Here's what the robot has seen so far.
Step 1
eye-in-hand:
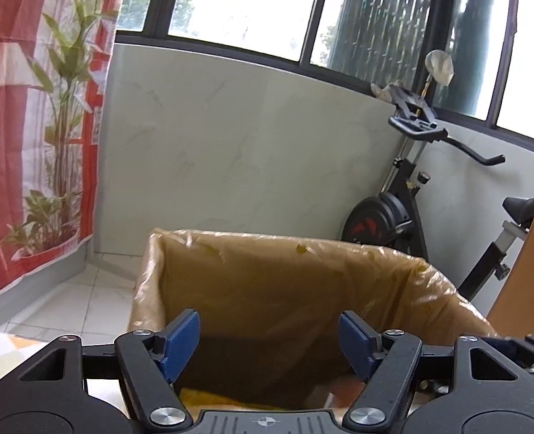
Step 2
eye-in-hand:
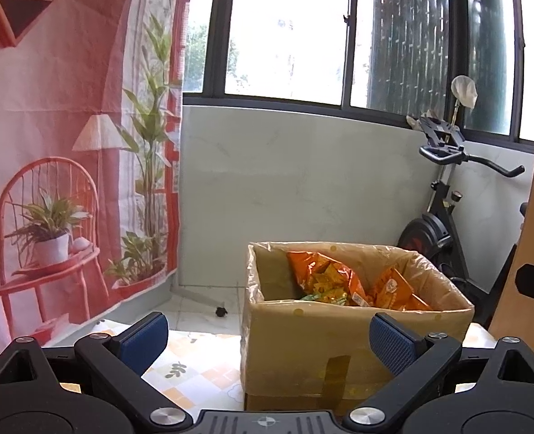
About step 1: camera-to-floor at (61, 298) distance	107.5 cm
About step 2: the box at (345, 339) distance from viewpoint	35.1 cm
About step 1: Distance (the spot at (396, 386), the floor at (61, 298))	131.9 cm
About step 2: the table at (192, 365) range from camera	52.6 cm
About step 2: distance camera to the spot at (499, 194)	131.1 cm
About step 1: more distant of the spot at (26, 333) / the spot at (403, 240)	The spot at (403, 240)
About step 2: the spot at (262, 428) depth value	5.6 cm
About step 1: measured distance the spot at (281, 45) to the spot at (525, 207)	126.5 cm
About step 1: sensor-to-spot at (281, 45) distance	147.1 cm
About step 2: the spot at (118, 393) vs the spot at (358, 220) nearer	The spot at (118, 393)
